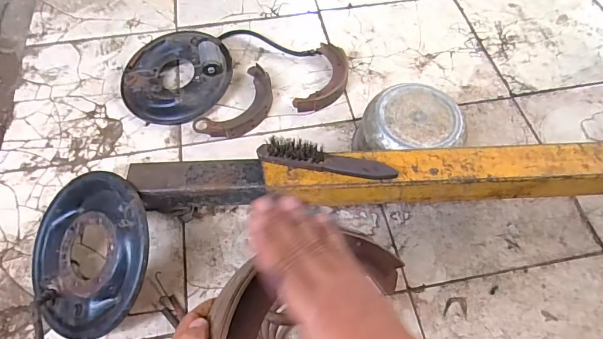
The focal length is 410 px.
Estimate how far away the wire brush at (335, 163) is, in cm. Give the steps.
Opposite edges: (256, 149), (397, 170)
Physical size across the line of sight ≈ 23.8 cm
Size in the image = √((397 − 256)² + (170 − 149)²) = 143 px
Distance from the camera = focal length × physical size / size in the image = 410 × 23.8 / 143 = 68.2 cm
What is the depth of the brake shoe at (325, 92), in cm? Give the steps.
Opposite edges: (333, 44), (300, 112)
Physical size across the line of sight ≈ 18.9 cm
Size in the image = √((333 − 300)² + (112 − 44)²) = 76 px
Distance from the camera = focal length × physical size / size in the image = 410 × 18.9 / 76 = 102.0 cm
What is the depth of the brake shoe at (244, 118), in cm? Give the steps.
Opposite edges: (198, 133), (264, 69)
Physical size across the line of sight ≈ 21.8 cm
Size in the image = √((264 − 198)² + (133 − 69)²) = 92 px
Distance from the camera = focal length × physical size / size in the image = 410 × 21.8 / 92 = 97.2 cm
